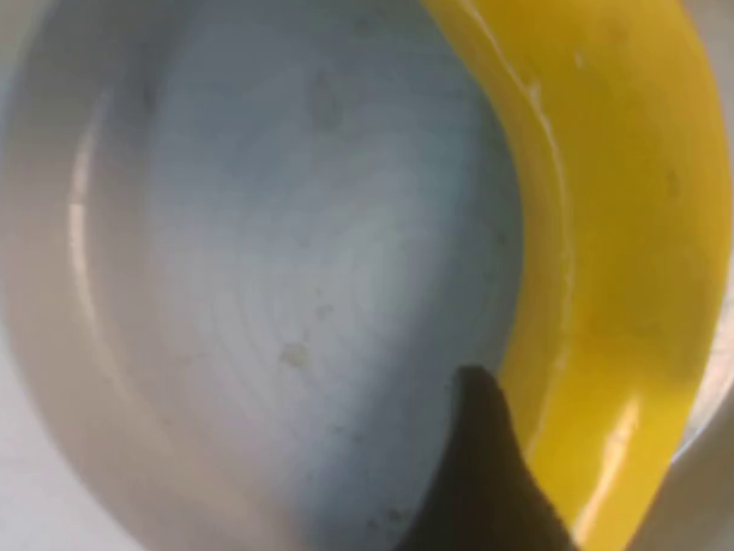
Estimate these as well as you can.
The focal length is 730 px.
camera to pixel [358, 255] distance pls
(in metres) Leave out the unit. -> 0.170
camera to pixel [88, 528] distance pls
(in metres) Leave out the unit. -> 0.202
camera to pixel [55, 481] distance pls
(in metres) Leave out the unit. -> 0.198
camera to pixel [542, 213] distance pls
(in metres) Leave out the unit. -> 0.144
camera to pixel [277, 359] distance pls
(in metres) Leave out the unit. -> 0.180
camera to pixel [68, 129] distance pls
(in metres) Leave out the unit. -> 0.166
